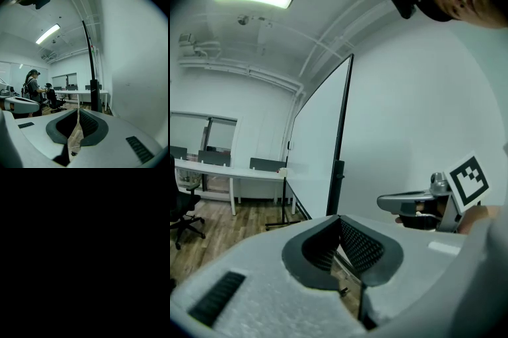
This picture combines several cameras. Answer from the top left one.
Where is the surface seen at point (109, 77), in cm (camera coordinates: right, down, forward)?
(99.0, -26.7, 181.4)

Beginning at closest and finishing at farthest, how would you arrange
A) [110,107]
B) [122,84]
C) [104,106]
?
[122,84]
[110,107]
[104,106]

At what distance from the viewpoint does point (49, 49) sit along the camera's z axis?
2469 mm

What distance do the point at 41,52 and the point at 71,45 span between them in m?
2.266

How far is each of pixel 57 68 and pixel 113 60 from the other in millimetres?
3339

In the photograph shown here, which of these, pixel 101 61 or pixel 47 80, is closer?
pixel 101 61

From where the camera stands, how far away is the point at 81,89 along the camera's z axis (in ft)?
8.909

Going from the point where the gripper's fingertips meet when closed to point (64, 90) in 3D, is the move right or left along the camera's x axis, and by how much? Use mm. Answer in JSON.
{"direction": "left", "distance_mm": 1084}

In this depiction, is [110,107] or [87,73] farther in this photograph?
[87,73]

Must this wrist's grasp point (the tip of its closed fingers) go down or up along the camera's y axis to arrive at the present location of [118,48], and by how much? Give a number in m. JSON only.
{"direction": "up", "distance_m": 0.740}

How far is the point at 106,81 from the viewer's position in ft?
7.895

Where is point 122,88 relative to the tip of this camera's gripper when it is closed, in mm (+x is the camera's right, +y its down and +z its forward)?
(784, 33, 762)

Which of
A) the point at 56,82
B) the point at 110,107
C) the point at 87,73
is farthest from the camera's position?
the point at 56,82

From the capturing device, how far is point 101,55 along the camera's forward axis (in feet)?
7.947

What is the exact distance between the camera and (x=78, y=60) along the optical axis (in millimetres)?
2776

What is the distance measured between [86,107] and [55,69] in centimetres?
334.6

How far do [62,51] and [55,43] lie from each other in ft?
2.368

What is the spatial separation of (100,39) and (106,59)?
1551 millimetres

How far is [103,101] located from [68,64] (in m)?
2.904

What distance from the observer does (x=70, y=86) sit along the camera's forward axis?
2809mm

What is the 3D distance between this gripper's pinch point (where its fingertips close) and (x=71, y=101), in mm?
3111

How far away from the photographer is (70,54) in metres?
2.497

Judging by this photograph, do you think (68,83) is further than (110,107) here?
Yes

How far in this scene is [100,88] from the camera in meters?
2.376

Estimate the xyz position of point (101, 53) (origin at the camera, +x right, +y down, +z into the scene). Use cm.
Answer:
(96.0, -169.1, 243.9)

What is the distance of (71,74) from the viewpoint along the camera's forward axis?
300.1cm

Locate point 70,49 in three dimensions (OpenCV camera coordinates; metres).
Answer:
(-0.851, -2.227, 2.742)
